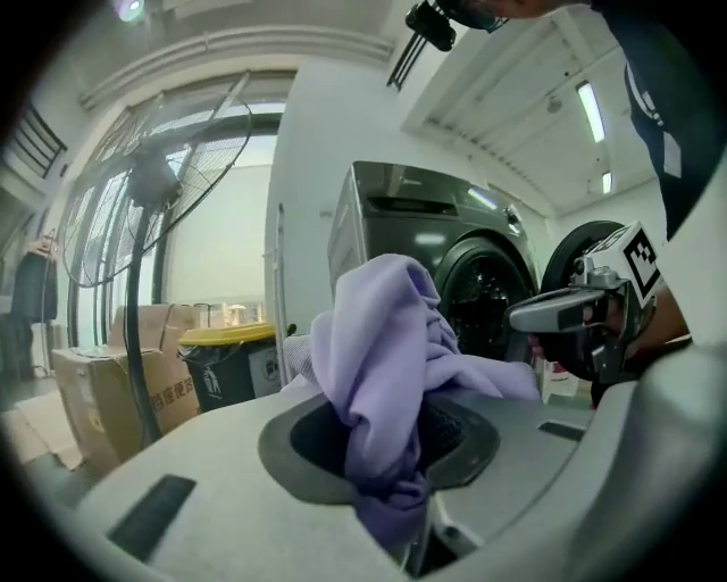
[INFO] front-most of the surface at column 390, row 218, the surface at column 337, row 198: surface at column 390, row 218
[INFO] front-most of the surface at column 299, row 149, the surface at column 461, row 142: surface at column 299, row 149
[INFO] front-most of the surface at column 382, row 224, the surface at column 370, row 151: surface at column 382, row 224
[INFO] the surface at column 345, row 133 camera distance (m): 1.175
